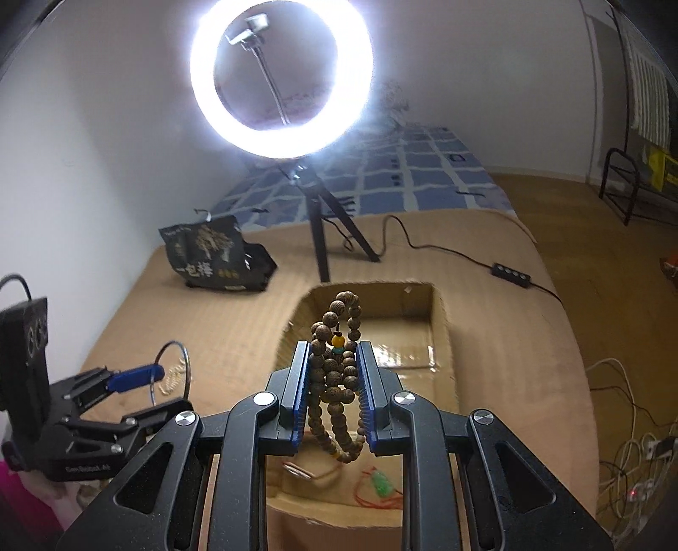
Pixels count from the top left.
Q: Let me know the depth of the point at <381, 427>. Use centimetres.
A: 6.8 centimetres
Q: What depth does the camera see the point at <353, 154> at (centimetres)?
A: 97.8 centimetres
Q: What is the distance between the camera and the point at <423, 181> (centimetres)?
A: 67.3 centimetres
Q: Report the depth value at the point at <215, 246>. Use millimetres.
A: 428 millimetres
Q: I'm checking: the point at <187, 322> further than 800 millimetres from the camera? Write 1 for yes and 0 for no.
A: 0
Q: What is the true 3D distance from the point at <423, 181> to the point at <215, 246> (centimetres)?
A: 56.9 centimetres
